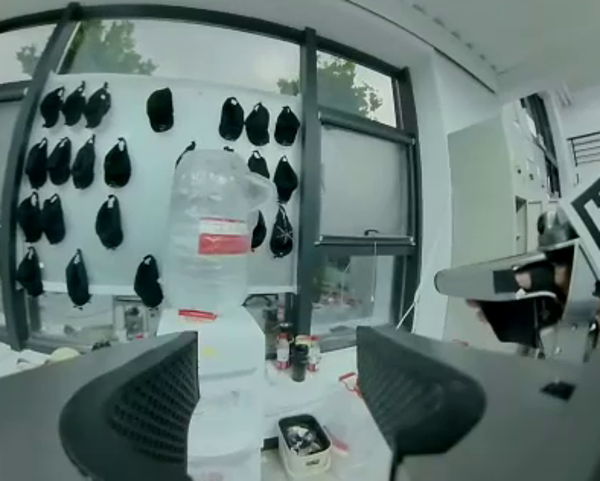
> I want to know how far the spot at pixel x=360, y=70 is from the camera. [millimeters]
It's 1505 millimeters away.
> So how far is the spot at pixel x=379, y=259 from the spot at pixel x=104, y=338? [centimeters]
Roughly 186.7 centimeters.
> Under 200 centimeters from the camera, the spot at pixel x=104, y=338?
yes
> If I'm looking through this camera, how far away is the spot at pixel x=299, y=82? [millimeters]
It's about 1321 millimeters away.
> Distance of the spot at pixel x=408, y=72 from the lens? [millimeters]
Maybe 1586 millimeters.
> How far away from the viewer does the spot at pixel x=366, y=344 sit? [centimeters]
About 9.2 centimeters from the camera.
